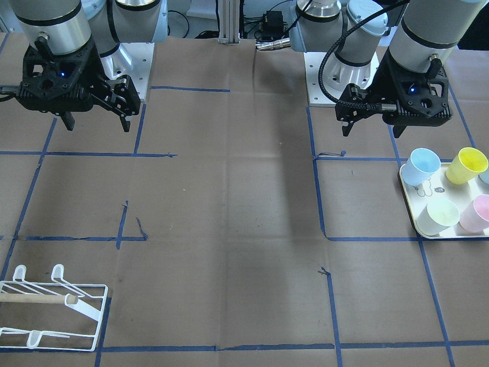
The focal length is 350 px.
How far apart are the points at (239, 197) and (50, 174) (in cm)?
49.0
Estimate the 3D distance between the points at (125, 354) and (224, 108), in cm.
68.6
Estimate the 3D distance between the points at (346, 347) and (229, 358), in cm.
24.5
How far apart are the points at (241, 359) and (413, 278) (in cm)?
43.4
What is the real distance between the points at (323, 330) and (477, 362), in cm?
32.6
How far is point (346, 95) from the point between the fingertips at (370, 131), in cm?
10.8
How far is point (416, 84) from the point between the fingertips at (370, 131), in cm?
16.8
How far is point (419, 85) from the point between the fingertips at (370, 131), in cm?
17.1
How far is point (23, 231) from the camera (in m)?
0.835
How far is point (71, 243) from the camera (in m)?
0.830
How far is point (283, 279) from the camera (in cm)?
81.3
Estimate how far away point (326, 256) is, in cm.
84.2
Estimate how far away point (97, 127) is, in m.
0.996
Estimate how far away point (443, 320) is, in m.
0.783
